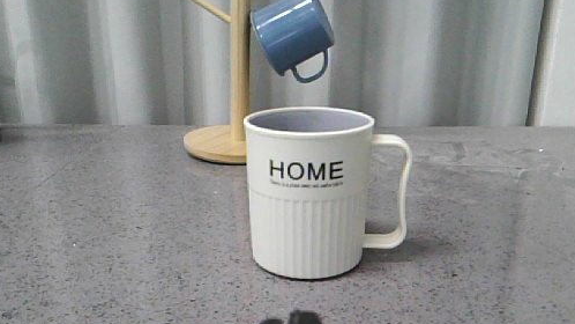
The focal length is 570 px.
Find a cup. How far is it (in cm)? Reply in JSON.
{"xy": [306, 153], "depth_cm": 32.8}
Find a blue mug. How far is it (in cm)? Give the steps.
Location: (293, 31)
Opposite edges: (266, 54), (329, 23)
Apparent size = sqrt((329 - 266)^2 + (54 - 23)^2) = 70 px
Real size: about 7.2 cm
Distance = focal length * real size / apparent size = 570 * 7.2 / 70 = 58.6 cm
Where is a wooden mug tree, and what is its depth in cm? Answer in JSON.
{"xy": [216, 142], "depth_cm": 63.1}
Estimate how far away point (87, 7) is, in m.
0.750
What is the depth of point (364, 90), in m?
0.792
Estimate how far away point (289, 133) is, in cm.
32.5
